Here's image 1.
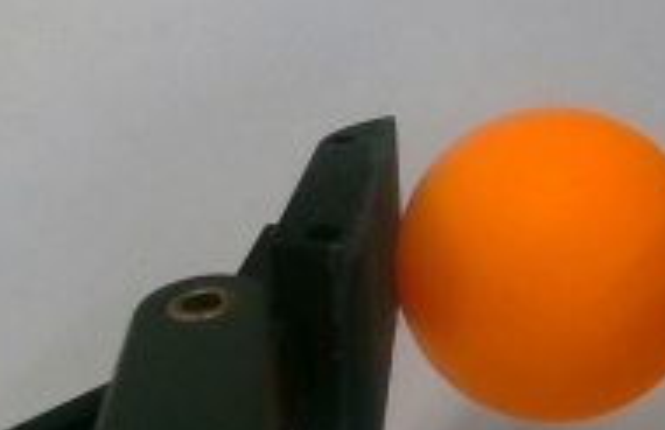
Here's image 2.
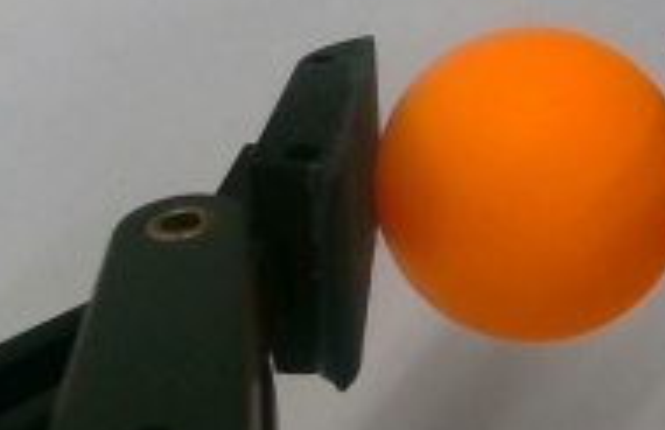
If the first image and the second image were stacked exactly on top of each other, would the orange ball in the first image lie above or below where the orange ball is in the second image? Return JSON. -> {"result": "below"}
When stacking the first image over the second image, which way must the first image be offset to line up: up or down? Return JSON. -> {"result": "up"}
